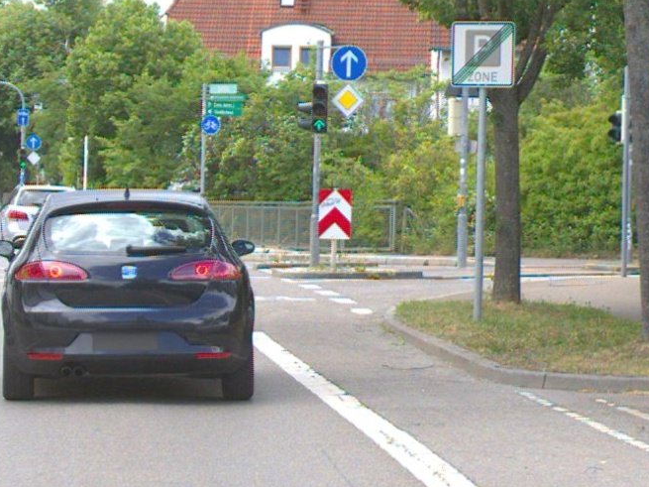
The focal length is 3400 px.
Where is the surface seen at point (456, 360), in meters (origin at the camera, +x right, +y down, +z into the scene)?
(1.12, 0.99, 28.74)

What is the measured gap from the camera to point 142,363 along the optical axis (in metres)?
22.3

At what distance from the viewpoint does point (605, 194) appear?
218 feet

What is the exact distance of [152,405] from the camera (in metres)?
23.1

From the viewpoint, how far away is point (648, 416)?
73.2ft

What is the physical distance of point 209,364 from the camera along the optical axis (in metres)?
22.2

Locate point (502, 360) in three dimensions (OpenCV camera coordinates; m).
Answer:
(1.42, 0.92, 27.08)

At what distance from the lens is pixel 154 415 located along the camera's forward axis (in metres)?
22.1

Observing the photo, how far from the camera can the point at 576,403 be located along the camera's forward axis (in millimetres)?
23711

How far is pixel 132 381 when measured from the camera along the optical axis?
72.7 feet

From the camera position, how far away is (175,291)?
22162mm
